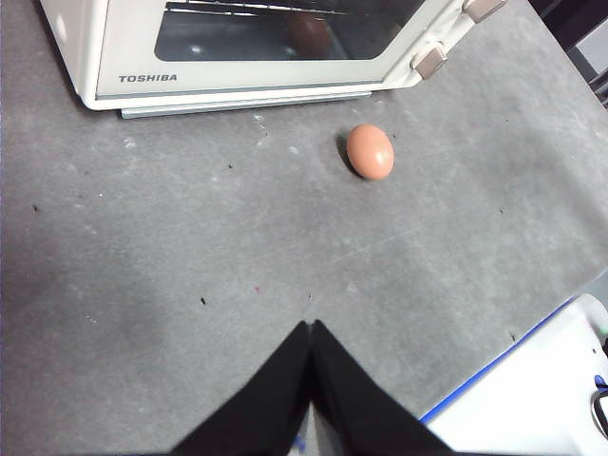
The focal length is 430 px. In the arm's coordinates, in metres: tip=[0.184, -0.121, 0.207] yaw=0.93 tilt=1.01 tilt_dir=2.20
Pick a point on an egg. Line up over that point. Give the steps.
Egg: pixel (370, 152)
Where the gripper would land: (182, 434)
Offset right in the picture ≈ 0.132 m
Offset up in the picture ≈ 0.253 m
Picture right, in the arm's axes = (cos(yaw), sin(yaw)) = (cos(0.93), sin(0.93)) = (0.598, 0.802)
Picture up, in the arm's axes = (-sin(yaw), cos(yaw)) = (-0.802, 0.598)
Move = offset right × picture right + offset up × picture up = 0.132 × (0.598, 0.802) + 0.253 × (-0.802, 0.598) = (-0.124, 0.257) m
New position = tip + move = (0.184, -0.121) + (-0.124, 0.257) = (0.060, 0.136) m
Distance to move = √((-0.124)² + 0.257²) = 0.285 m
Lined up already (within 0.02 m)? 0.285 ≥ 0.02, so no
